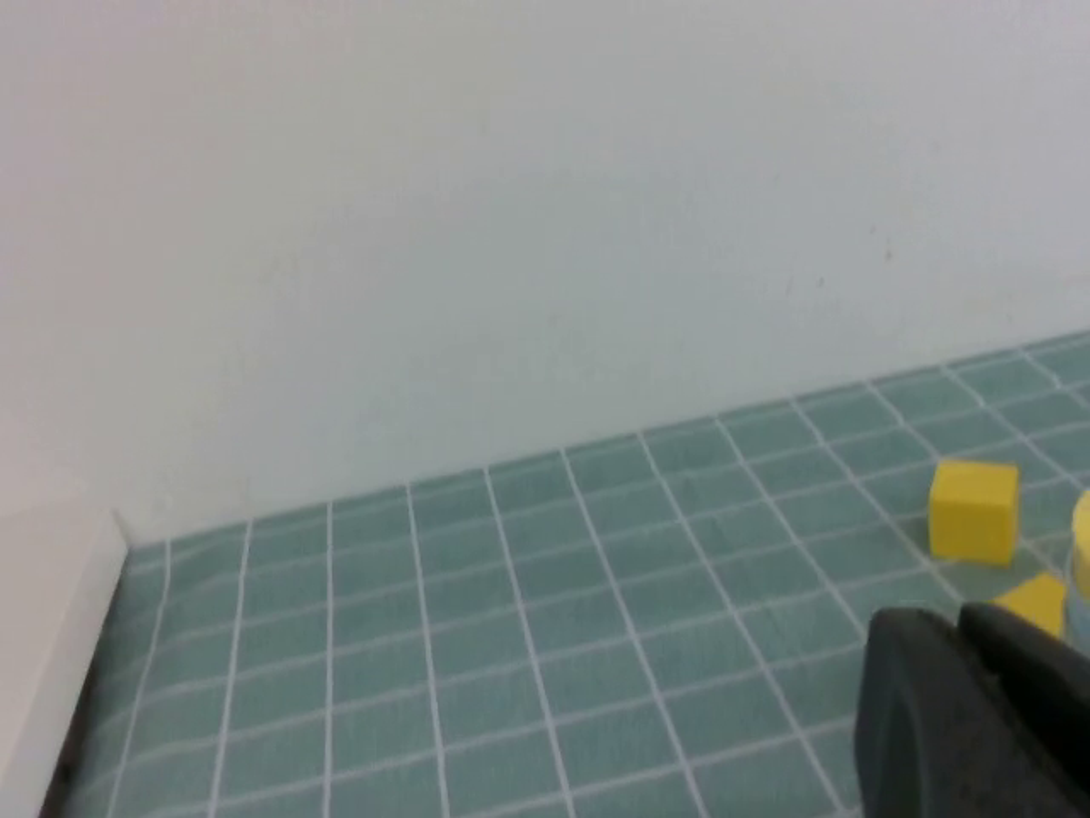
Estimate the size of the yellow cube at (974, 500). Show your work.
Actual size ≈ 5.0 cm
Opposite edges: (970, 559), (978, 462)
Size in the image = √((978 − 970)² + (559 − 462)²) = 97 px
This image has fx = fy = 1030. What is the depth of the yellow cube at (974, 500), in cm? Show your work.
Depth = focal length × actual size / size in the image = 1030 × 5.0 / 97 = 53.1 cm
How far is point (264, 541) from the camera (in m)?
0.667
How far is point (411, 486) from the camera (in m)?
0.700
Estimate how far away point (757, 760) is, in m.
0.437
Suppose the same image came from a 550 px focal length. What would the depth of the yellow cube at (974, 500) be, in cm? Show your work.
Depth = focal length × actual size / size in the image = 550 × 5.0 / 97 = 28.4 cm
